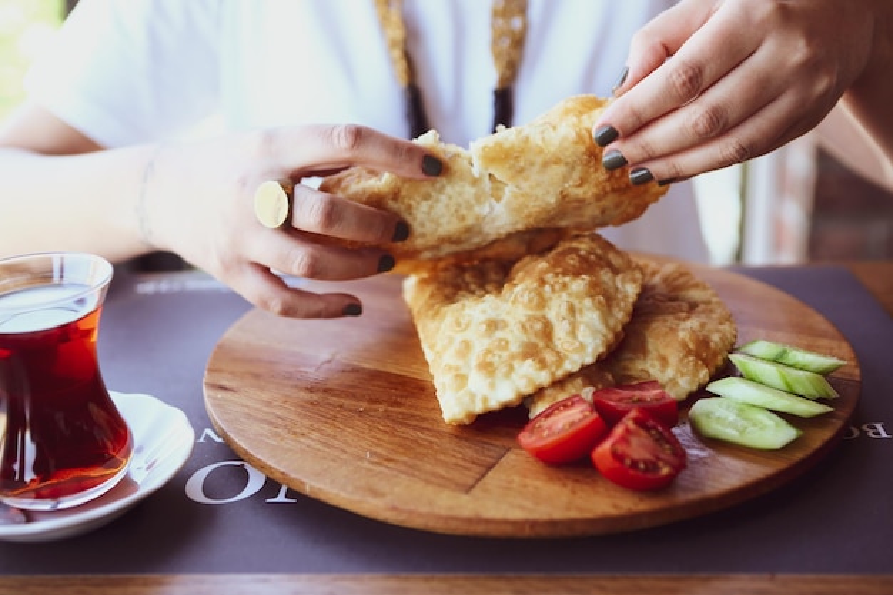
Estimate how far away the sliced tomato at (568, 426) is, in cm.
38.0
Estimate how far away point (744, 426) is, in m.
0.40
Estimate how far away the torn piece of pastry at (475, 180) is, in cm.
46.1
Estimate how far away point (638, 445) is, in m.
0.37
